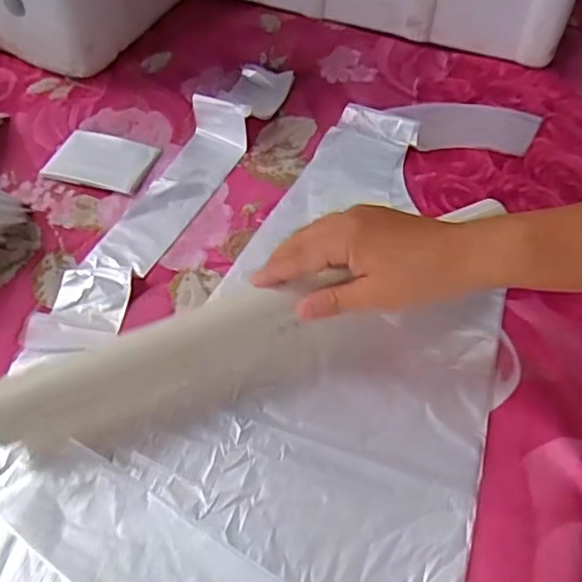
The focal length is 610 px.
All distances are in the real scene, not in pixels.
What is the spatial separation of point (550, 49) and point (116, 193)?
0.44 m

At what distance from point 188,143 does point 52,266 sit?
0.536ft

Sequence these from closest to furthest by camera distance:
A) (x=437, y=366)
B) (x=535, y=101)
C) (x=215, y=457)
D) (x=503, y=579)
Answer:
(x=503, y=579) → (x=215, y=457) → (x=437, y=366) → (x=535, y=101)

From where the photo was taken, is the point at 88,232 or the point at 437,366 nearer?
the point at 437,366

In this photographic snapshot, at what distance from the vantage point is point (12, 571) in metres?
0.32

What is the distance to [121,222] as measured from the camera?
48.2cm

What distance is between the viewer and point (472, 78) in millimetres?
613

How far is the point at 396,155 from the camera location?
53.3 cm

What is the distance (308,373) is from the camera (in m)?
0.41

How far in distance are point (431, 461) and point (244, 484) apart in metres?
0.11

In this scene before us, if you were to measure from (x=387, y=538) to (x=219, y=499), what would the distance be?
98 millimetres

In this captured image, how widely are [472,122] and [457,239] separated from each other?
26.2 centimetres

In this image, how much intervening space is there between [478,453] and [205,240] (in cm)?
25.0

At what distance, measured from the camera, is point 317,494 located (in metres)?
0.35

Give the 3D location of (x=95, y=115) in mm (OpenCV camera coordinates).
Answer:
(-180, -162, 560)

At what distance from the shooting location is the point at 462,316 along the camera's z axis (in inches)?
17.03

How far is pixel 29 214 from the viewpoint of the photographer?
0.49m

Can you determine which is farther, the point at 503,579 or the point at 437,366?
the point at 437,366

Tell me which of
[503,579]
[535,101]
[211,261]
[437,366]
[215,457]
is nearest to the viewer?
[503,579]

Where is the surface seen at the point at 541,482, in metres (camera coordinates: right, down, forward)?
(0.148, 0.113, 0.362)

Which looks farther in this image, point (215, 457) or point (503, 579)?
point (215, 457)

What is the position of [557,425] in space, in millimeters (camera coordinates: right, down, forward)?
(167, 85, 384)

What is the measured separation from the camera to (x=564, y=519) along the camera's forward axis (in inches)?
13.79
